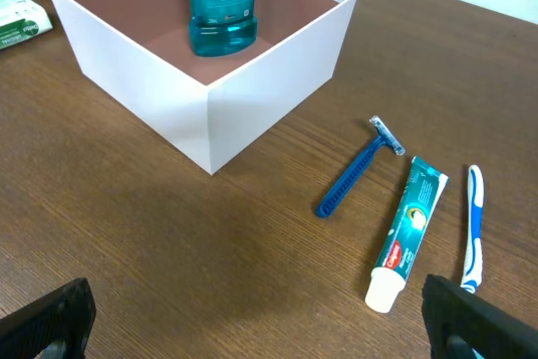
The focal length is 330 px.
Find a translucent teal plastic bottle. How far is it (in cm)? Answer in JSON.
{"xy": [225, 21], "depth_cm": 34.3}
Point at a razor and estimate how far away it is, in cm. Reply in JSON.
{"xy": [385, 139], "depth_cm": 30.5}
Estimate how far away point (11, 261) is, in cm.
22.5
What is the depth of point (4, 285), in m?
0.216
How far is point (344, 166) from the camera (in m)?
0.293
